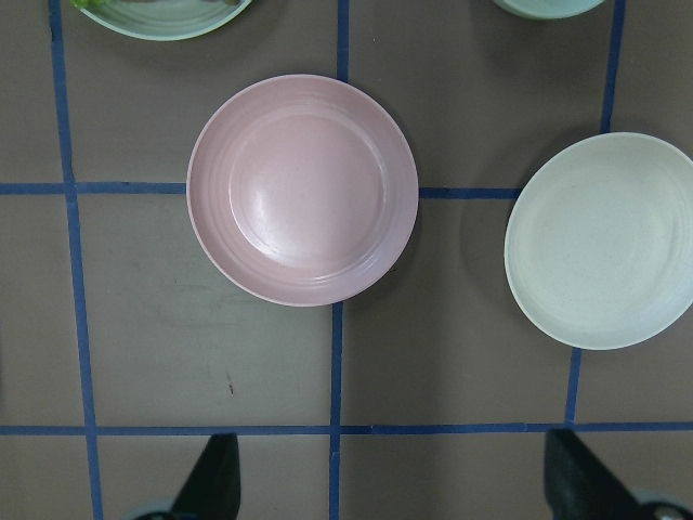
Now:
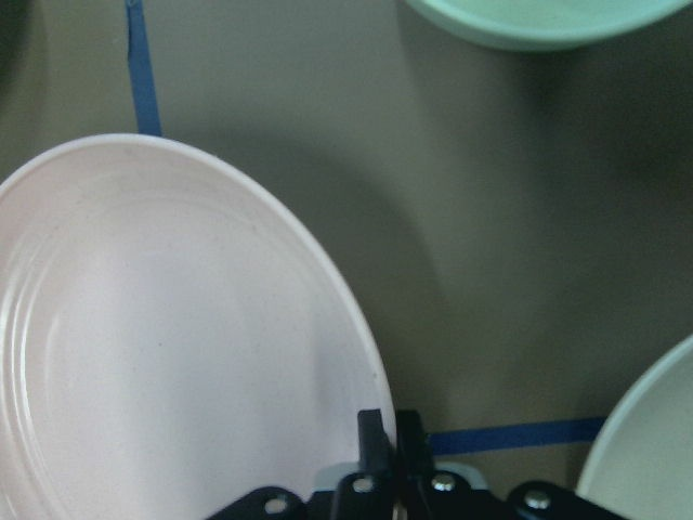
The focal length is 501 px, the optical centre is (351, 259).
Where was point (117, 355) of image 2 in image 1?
[329, 135]
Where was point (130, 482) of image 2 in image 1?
[329, 198]
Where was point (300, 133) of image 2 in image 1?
[433, 36]
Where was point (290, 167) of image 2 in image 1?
[425, 52]
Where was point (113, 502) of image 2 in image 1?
[319, 207]
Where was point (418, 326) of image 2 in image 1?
[473, 140]
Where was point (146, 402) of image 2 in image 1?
[341, 160]
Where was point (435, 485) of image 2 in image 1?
on the gripper
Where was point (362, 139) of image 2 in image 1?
[462, 44]
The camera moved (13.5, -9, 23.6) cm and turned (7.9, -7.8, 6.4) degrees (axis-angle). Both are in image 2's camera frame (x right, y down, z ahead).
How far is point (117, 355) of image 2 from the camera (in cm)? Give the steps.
Match in image 1: (329, 135)
Lens distortion: small
Without the rotation = (329, 135) rotated by (-7.9, 7.8, -6.4) degrees = (387, 206)
Shift in x = 387 - 117 = 270 px
Pixels from centre = 387 - 351 = 36 px
Depth = (focal length * move right - pixels from centre * move ahead) / shift = (501 * 13.5 - 36 * 23.6) / 270 = (6763.5 - 849.6) / 270 = 5913.9 / 270 = 21.9 cm
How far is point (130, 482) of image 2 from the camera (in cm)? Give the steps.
Match in image 1: (329, 198)
Lens distortion: small
Without the rotation = (329, 198) rotated by (-7.9, 7.8, -6.4) degrees = (394, 266)
Shift in x = 394 - 130 = 264 px
Pixels from centre = 394 - 351 = 43 px
Depth = (focal length * move right - pixels from centre * move ahead) / shift = (501 * 13.5 - 43 * 23.6) / 264 = (6763.5 - 1014.8) / 264 = 5748.7 / 264 = 21.8 cm
